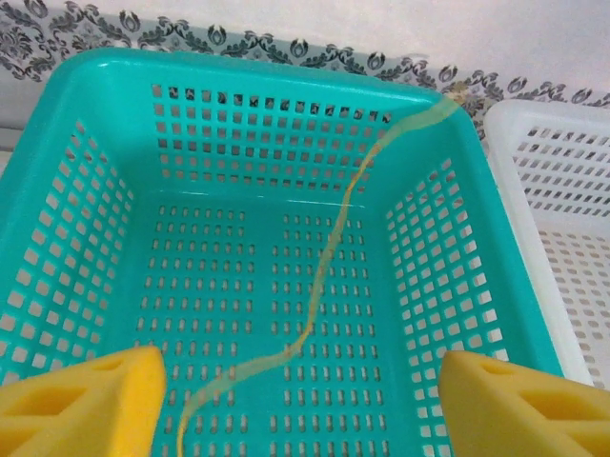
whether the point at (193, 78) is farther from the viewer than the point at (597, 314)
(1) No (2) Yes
1
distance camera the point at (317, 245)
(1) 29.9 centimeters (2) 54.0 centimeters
1
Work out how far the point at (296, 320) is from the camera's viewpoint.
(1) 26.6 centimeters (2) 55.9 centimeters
1
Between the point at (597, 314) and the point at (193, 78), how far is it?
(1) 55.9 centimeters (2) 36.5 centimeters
2
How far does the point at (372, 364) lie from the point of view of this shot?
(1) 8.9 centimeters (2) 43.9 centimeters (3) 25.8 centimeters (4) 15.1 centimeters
3
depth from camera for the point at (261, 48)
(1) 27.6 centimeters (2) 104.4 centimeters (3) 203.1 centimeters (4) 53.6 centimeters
1
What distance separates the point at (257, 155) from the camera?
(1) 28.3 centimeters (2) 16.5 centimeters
1
